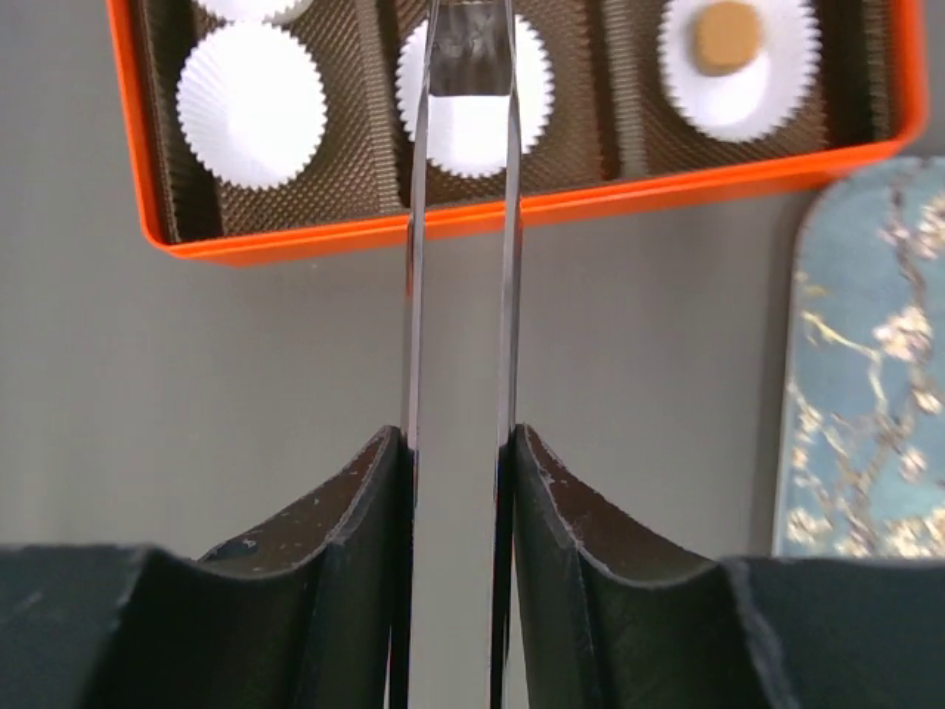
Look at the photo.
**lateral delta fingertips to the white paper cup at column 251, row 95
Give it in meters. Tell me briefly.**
Around 0.099 m left.

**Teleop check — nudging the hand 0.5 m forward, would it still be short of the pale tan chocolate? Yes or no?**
no

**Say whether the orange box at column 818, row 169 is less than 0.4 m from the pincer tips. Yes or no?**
yes

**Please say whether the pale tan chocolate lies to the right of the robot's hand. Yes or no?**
yes

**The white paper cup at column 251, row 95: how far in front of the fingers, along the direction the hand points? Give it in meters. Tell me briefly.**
It's 0.187 m.

